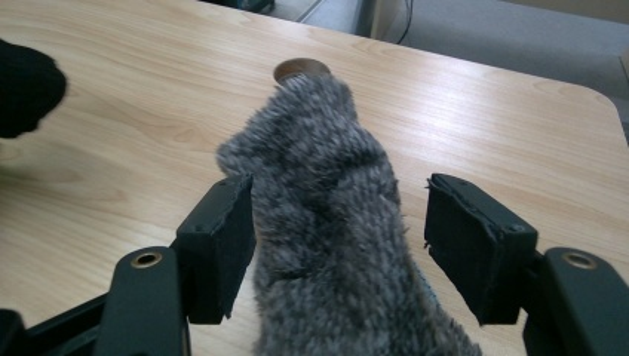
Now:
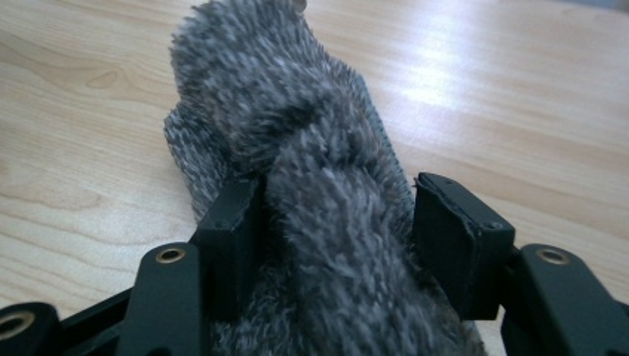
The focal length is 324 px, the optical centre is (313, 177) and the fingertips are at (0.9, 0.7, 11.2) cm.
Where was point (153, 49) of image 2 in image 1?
[218, 112]
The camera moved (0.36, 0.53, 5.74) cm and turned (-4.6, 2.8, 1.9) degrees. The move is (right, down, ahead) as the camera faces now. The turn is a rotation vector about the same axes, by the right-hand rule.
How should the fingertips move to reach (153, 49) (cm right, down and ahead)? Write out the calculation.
In image 1: (218, 112)
Lens distortion: small
Corrected for the turn = (218, 112) rotated by (4.6, -2.8, -1.9) degrees = (196, 87)
Parallax in x = 196 − 153 = 43 px
Pixels from centre = 196 − 313 = -117 px
Depth = (focal length × move right − pixels from centre × move ahead) / parallax = (324 × 0.36 − (-117) × 5.74) / 43 = (116.64 − (-671.58)) / 43 = 788.22 / 43 = 18.3 cm
Right of the camera = (x − centre x) × depth / focal length = (153 − 313) × 18.3 / 324 = -9.0 cm
Down from the camera = (y − centre y) × depth / focal length = (49 − 177) × 18.3 / 324 = -7.2 cm
Offset = (right, down, depth) − fingertips = (-9.0, -7.2, 18.3) − (0.9, 0.7, 11.2) = (-9.9, -7.9, 7.1) cm
If I closed now, would that point be between the fingertips? no
